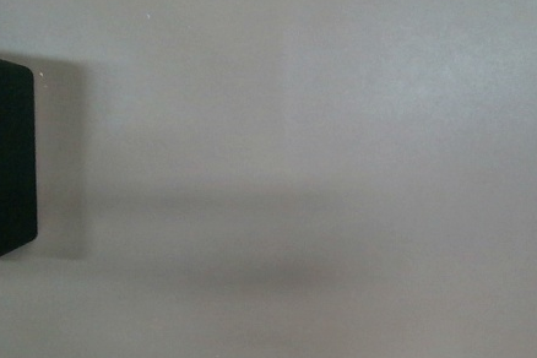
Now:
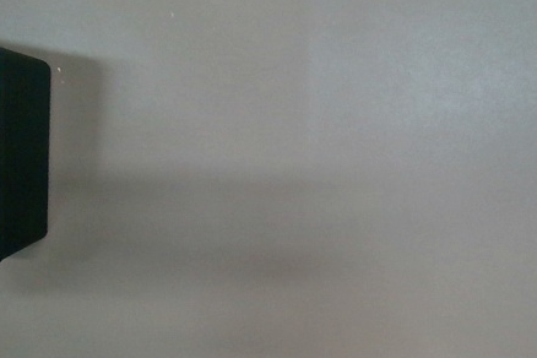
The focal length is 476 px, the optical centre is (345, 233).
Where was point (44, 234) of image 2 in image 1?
[34, 237]
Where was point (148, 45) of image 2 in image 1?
[127, 47]
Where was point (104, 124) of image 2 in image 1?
[88, 126]
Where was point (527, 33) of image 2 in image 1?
[496, 18]
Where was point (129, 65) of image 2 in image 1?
[109, 67]
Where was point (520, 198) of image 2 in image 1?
[498, 180]
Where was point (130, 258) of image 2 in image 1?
[119, 256]
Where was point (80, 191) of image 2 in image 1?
[67, 193]
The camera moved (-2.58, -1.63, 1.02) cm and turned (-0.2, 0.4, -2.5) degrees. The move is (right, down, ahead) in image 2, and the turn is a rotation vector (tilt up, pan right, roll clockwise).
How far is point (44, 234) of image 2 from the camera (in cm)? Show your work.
Same point in image 1: (34, 237)
Lens distortion: small
Without the rotation = (34, 237) rotated by (0.2, -0.4, 2.5) degrees = (29, 222)
Parallax in x = 29 - 44 = -15 px
Pixels from centre = 29 - 345 = -316 px
Depth = (focal length * move right - pixels from centre * move ahead) / parallax = (476 * (-2.58) - (-316) * 1.02) / (-15) = (-1228.08 - (-322.32)) / (-15) = -905.76 / (-15) = 60.4 cm
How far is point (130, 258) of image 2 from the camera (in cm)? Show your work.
Same point in image 1: (119, 256)
Lens distortion: small
Without the rotation = (119, 256) rotated by (0.2, -0.4, 2.5) degrees = (114, 244)
Parallax in x = 114 - 130 = -16 px
Pixels from centre = 114 - 345 = -231 px
Depth = (focal length * move right - pixels from centre * move ahead) / parallax = (476 * (-2.58) - (-231) * 1.02) / (-16) = (-1228.08 - (-235.62)) / (-16) = -992.46 / (-16) = 62.0 cm
